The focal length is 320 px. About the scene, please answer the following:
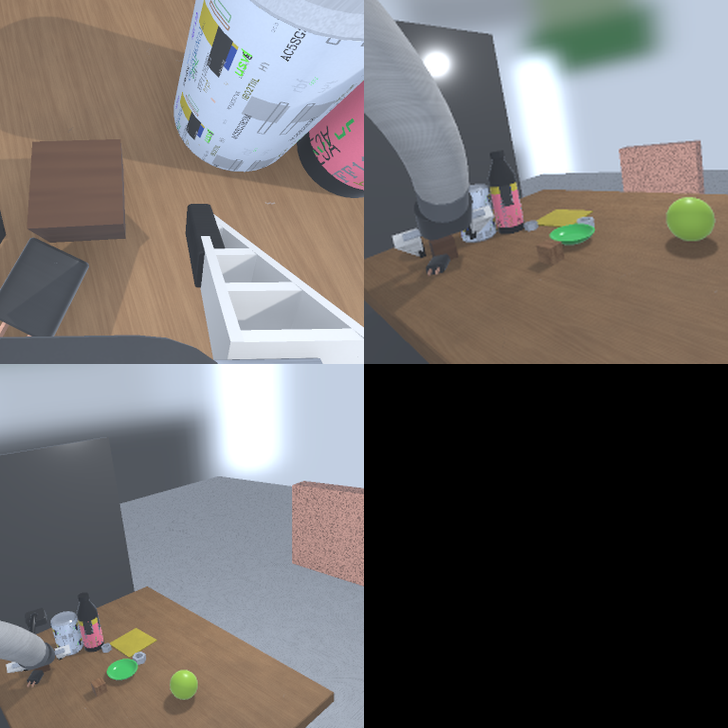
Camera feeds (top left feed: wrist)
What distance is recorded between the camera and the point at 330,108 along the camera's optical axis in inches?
5.30

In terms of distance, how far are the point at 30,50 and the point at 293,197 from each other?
184 millimetres

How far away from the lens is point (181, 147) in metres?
0.19

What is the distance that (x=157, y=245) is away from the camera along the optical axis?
0.17m

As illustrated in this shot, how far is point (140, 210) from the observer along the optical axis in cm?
17.5

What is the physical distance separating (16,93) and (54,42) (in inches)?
1.70

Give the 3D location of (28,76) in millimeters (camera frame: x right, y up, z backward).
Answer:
(-94, 65, -192)

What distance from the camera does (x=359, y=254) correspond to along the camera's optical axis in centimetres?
18.4

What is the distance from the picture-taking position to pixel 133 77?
0.663 feet

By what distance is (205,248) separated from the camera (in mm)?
114

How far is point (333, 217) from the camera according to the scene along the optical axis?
189 millimetres

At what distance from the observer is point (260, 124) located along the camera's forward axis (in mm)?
136

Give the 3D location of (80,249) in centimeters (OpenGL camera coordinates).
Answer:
(-5.3, -3.5, -16.4)

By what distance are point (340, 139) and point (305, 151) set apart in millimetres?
30

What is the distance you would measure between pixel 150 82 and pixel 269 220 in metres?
0.11

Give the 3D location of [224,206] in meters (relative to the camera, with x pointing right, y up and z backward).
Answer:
(0.024, -0.014, -0.182)

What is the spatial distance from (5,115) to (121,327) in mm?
135

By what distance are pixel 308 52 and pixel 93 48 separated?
5.94 inches
